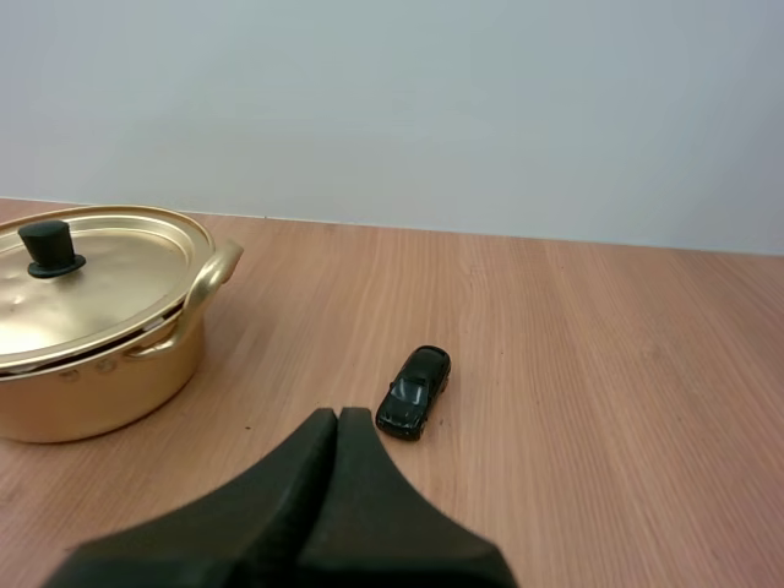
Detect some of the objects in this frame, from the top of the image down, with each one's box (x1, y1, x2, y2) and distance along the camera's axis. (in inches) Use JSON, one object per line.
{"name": "gold metal pot", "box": [0, 207, 243, 442], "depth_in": 9.6}
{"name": "black toy car", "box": [376, 345, 451, 440], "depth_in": 10.5}

